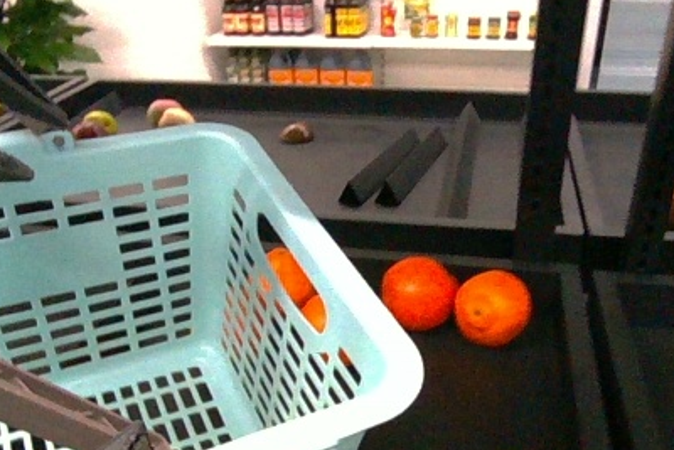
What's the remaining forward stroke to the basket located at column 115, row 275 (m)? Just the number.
0.353
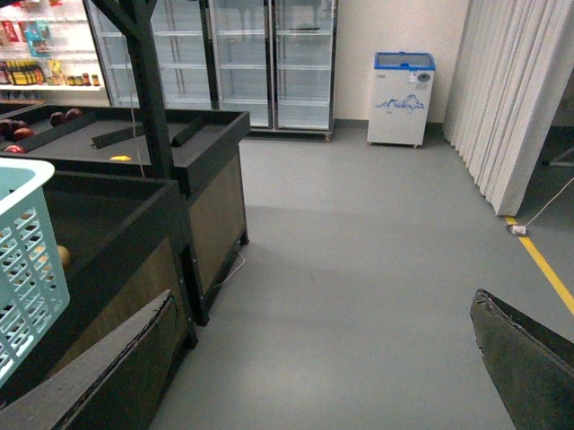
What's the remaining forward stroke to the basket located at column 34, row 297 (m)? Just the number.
0.197
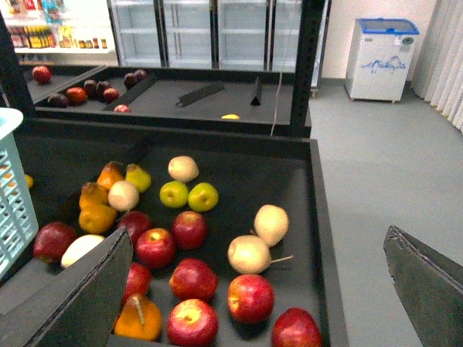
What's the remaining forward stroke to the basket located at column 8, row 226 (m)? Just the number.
0.227
